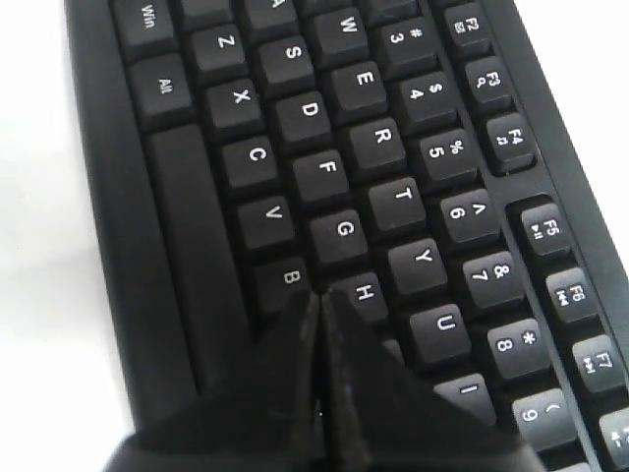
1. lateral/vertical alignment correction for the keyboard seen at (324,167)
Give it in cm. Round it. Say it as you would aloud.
Zero centimetres right / four centimetres up
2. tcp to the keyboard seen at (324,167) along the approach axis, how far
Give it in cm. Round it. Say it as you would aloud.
Four centimetres
